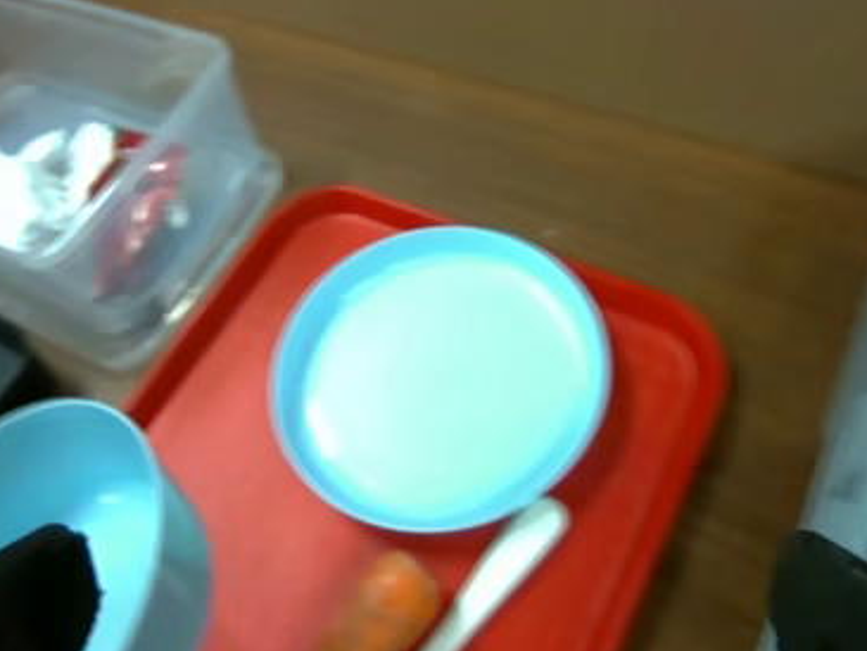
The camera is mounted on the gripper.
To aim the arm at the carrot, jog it 1.7 centimetres left and 20.3 centimetres down.
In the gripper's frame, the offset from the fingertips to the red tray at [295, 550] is 7.0 centimetres left, 22.1 centimetres down and 23.5 centimetres forward.
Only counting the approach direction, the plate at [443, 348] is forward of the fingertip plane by 31.8 centimetres.
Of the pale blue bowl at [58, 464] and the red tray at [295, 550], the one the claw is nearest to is the pale blue bowl.
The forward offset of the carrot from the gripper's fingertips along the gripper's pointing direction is 17.7 centimetres.
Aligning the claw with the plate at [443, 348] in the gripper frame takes 0.7 centimetres right and 14.7 centimetres down.
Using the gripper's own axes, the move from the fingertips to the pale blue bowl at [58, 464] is 13.1 centimetres left, 10.0 centimetres down and 14.8 centimetres forward.
